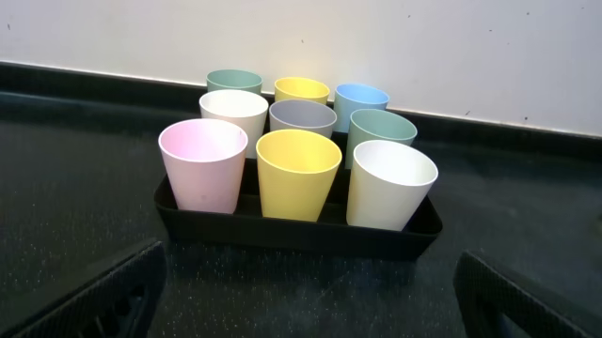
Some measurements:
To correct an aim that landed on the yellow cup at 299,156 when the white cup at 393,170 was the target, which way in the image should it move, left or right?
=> Right.
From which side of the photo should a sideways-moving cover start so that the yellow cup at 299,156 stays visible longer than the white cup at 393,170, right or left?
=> Right.
